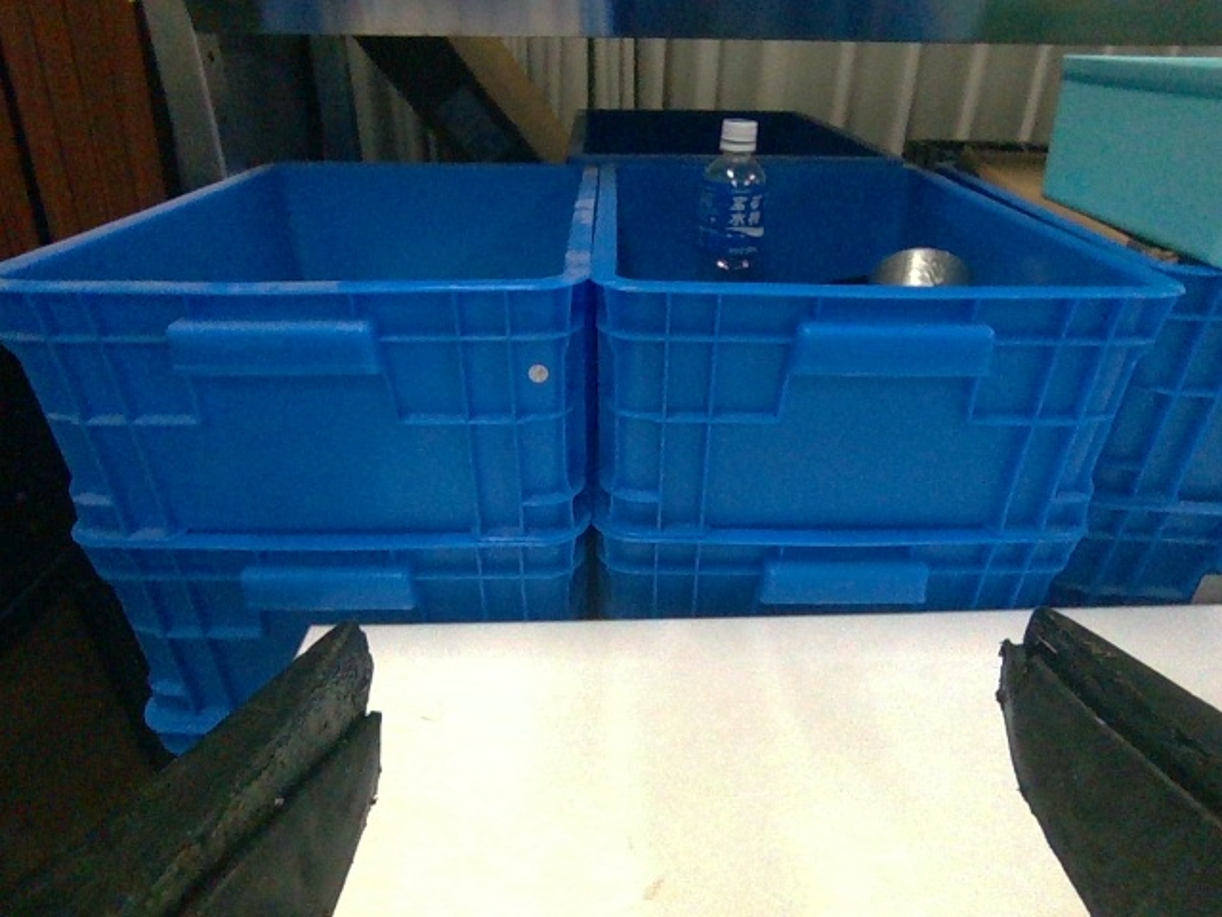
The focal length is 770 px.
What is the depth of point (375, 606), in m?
0.471
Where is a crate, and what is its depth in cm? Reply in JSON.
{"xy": [799, 400], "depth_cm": 43.0}
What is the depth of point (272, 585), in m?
0.468
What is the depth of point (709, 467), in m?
0.453
